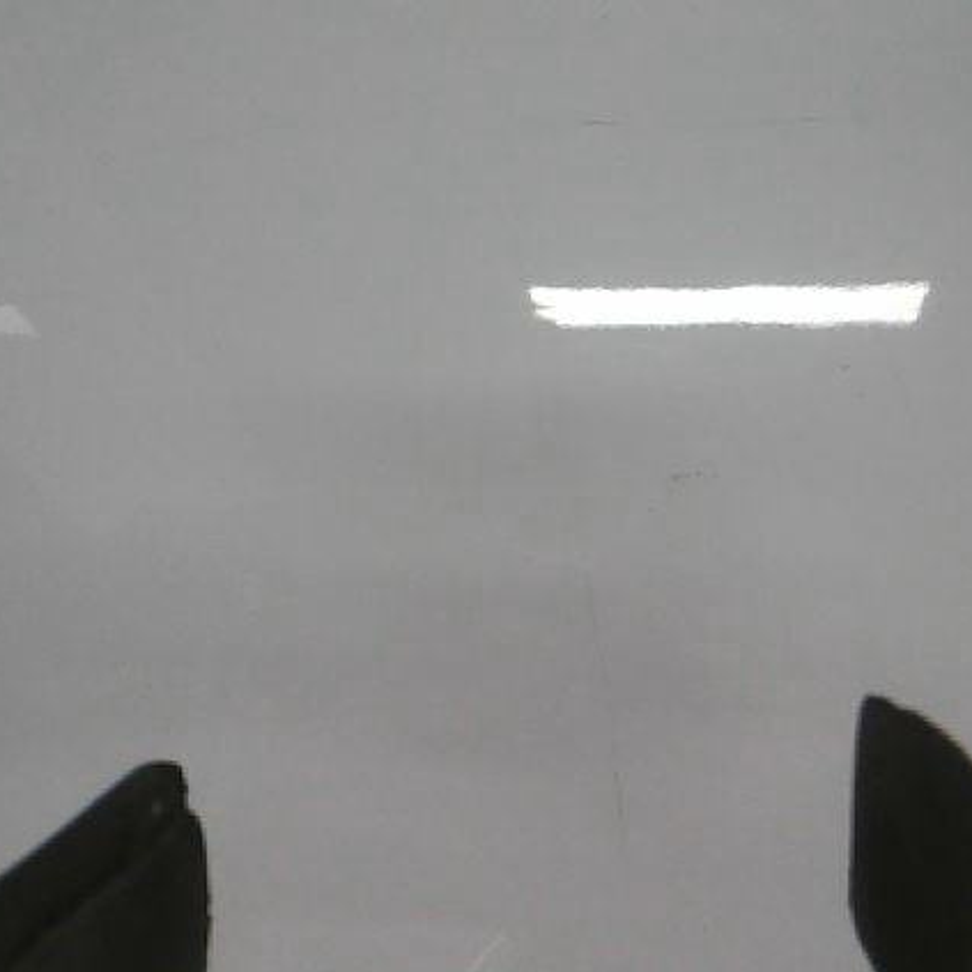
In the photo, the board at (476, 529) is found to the left of the gripper.
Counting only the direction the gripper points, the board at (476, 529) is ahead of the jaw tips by 21.9 cm.
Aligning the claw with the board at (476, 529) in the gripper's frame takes 1.5 cm left and 4.9 cm down.
